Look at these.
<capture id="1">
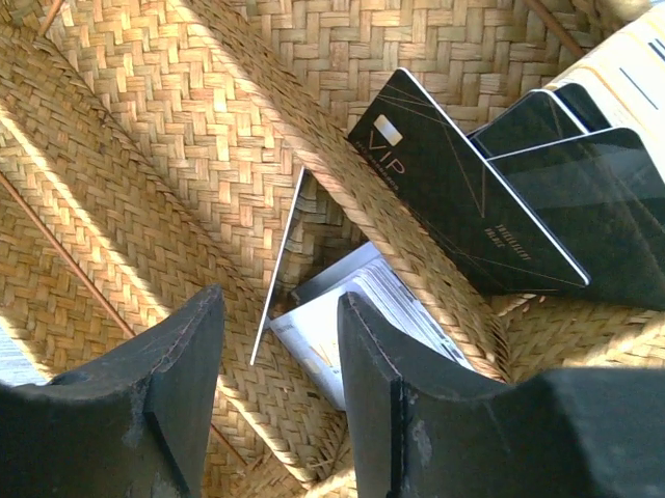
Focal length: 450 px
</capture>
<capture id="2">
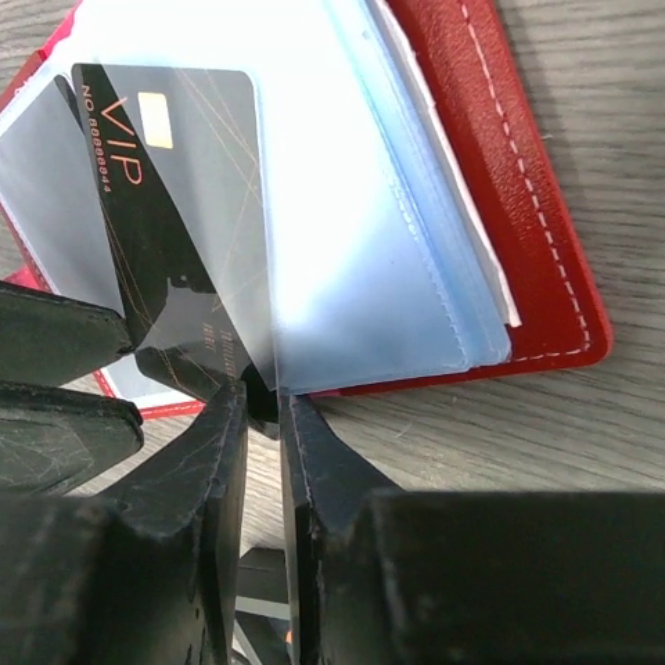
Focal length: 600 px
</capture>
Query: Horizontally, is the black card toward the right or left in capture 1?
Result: right
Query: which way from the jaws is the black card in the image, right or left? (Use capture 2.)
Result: left
